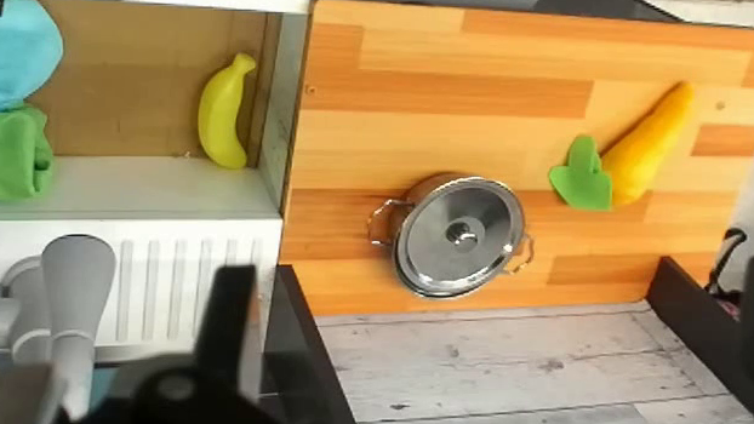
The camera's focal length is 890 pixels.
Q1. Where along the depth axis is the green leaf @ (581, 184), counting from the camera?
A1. 718 millimeters.

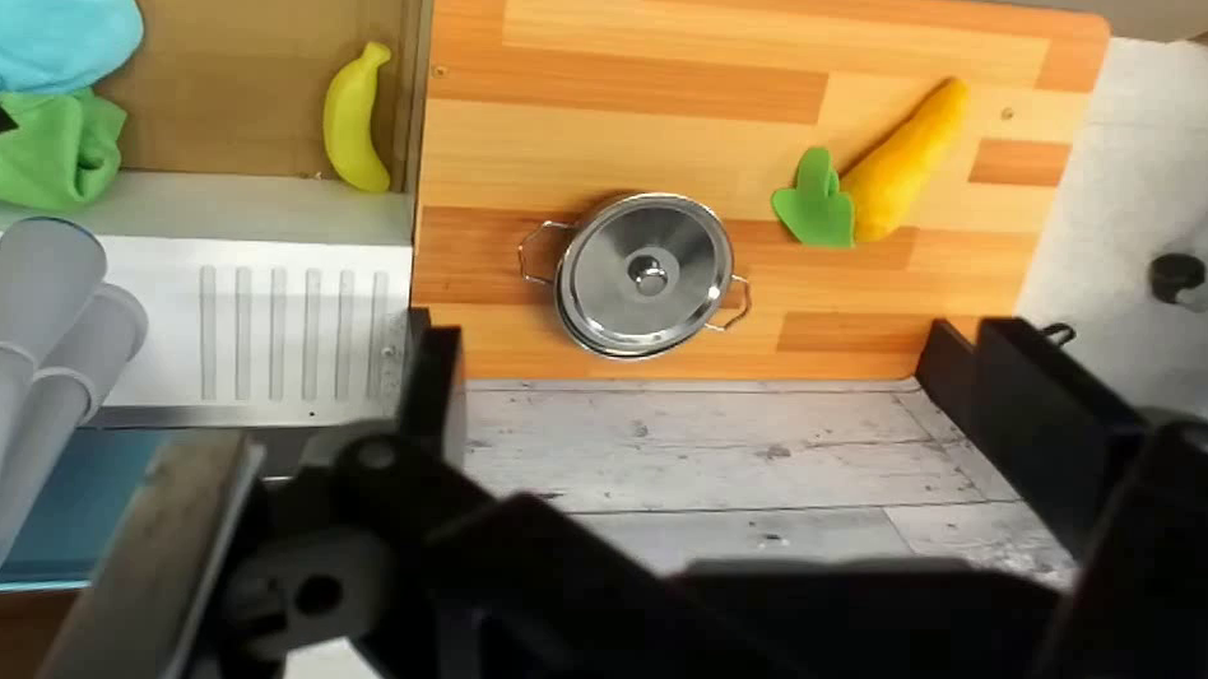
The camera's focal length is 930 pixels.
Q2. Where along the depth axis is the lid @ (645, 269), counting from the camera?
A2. 542 millimeters.

